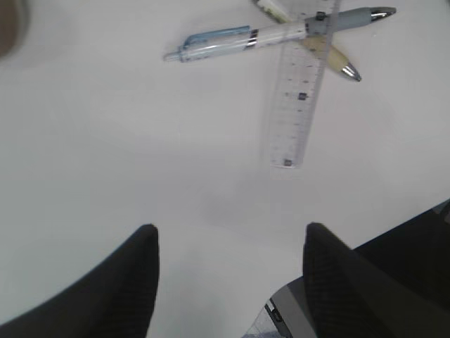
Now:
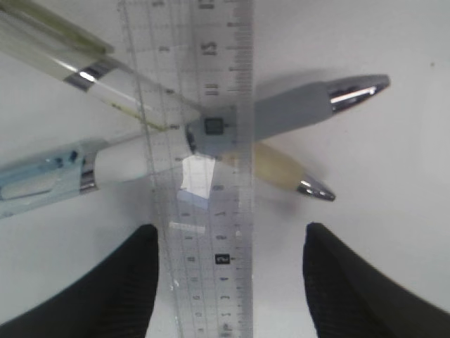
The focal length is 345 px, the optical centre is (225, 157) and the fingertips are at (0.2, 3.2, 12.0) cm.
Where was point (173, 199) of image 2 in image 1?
[289, 55]
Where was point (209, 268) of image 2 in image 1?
[293, 102]
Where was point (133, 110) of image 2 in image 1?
[276, 14]
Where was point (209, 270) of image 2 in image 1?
[293, 103]
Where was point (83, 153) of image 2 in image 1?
[251, 29]
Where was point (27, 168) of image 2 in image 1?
[222, 32]
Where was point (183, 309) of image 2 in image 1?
[271, 130]
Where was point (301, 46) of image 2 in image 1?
out of view
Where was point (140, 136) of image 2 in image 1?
[281, 24]
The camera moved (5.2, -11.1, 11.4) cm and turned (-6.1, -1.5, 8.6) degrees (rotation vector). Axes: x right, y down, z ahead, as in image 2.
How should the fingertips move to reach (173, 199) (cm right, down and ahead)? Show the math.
In image 1: (289, 55)
Lens distortion: small
Without the rotation = (289, 55) rotated by (6.1, 1.5, -8.6) degrees = (282, 3)
Parallax in y = 3 - 199 = -196 px
Pixels from centre = 3 - 157 = -154 px
Depth = (focal length * move down - pixels from centre * move ahead) / parallax = (345 * (-11.1) - (-154) * 11.4) / (-196) = (-3829.5 - (-1755.6)) / (-196) = -2073.9 / (-196) = 10.6 cm
Right of the camera = (x - centre x) * depth / focal length = (173 - 225) * 10.6 / 345 = -1.6 cm
Down from the camera = (y - centre y) * depth / focal length = (199 - 157) * 10.6 / 345 = 1.3 cm
From the fingertips = (right, down, depth) - fingertips = (-1.6, 1.3, 10.6) - (0.2, 3.2, 12.0) = (-1.8, -1.9, -1.4) cm
Between the fingers? no
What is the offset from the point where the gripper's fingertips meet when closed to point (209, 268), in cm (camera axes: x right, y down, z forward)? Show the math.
In image 1: (293, 102)
Lens distortion: small
Without the rotation = (293, 102) rotated by (6.1, 1.5, -8.6) degrees = (292, 53)
Parallax in y = 53 - 268 = -215 px
Pixels from centre = 53 - 157 = -104 px
Depth = (focal length * move down - pixels from centre * move ahead) / parallax = (345 * (-11.1) - (-104) * 11.4) / (-215) = (-3829.5 - (-1185.6)) / (-215) = -2643.9 / (-215) = 12.3 cm
Right of the camera = (x - centre x) * depth / focal length = (209 - 225) * 12.3 / 345 = -0.6 cm
Down from the camera = (y - centre y) * depth / focal length = (268 - 157) * 12.3 / 345 = 4.0 cm
From the fingertips = (right, down, depth) - fingertips = (-0.6, 4.0, 12.3) - (0.2, 3.2, 12.0) = (-0.8, 0.8, 0.3) cm
Between the fingers? yes
